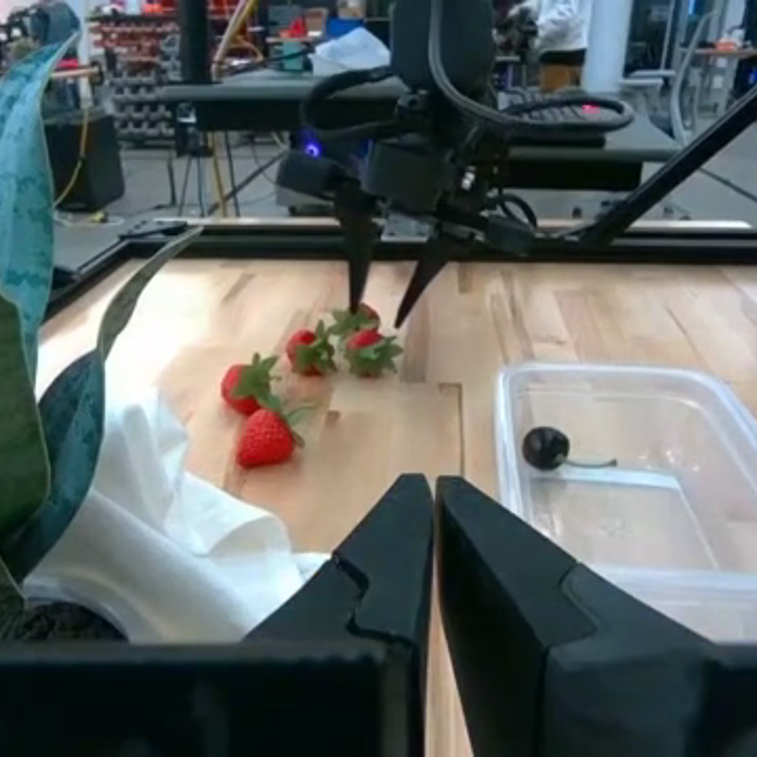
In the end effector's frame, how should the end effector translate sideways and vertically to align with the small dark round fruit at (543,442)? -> 90 mm right / 111 mm down
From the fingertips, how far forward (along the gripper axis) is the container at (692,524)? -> 215 mm
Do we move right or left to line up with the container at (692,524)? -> right
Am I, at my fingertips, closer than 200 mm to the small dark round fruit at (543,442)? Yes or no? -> no
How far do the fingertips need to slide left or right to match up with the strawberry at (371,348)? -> 11 mm left
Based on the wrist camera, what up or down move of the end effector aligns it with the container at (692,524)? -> 136 mm down
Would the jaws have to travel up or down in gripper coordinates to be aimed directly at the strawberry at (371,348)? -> down
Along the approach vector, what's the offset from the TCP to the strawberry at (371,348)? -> 391 mm
